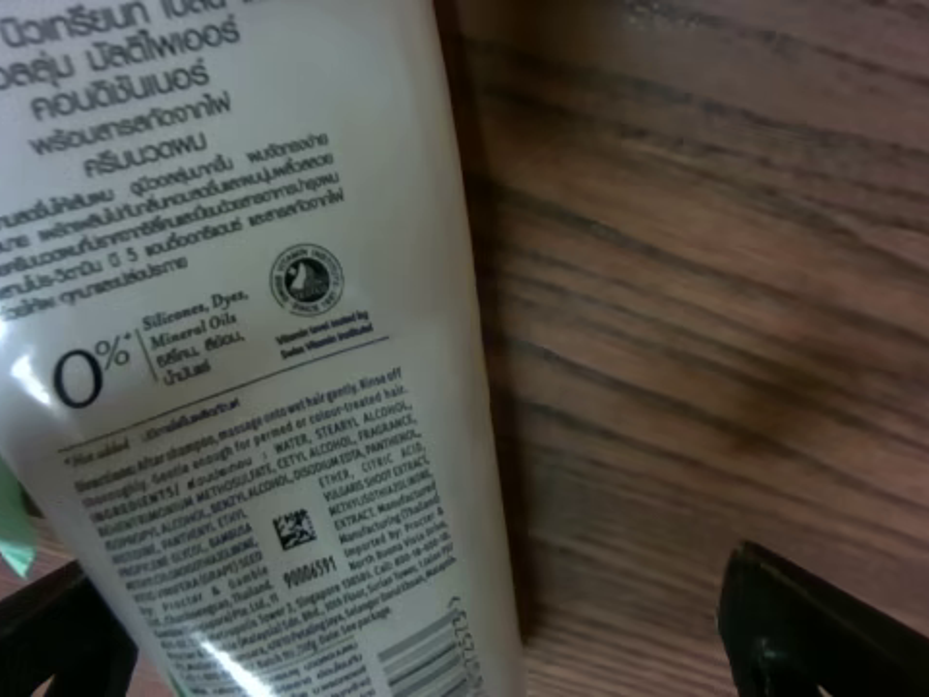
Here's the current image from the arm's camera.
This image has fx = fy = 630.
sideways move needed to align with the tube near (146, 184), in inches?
1.1 in left.
